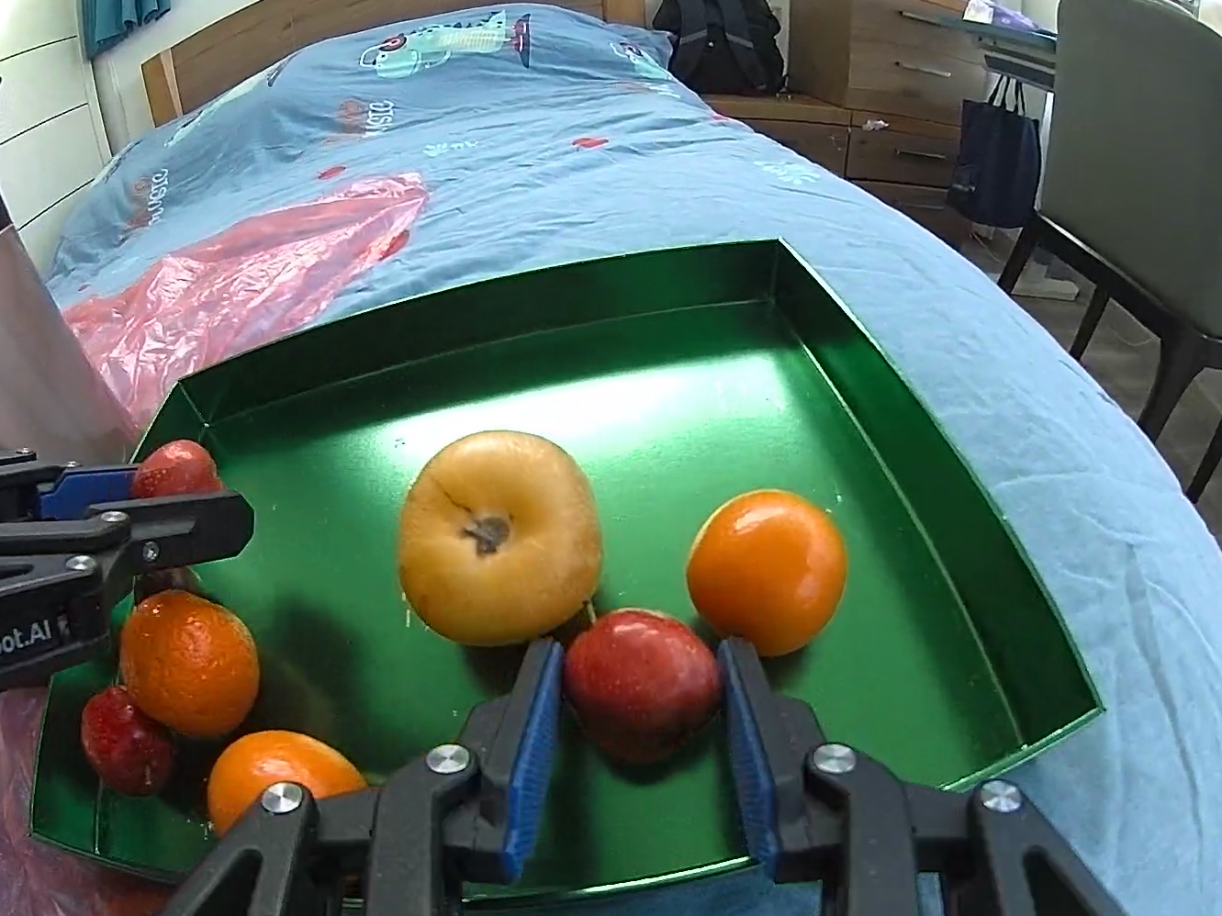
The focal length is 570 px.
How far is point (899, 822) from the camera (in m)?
0.060
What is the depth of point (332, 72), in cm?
76.5
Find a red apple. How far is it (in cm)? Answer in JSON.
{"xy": [643, 683], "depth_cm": 10.6}
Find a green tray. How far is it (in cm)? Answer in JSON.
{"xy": [699, 376], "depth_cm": 21.2}
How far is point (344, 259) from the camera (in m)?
0.323
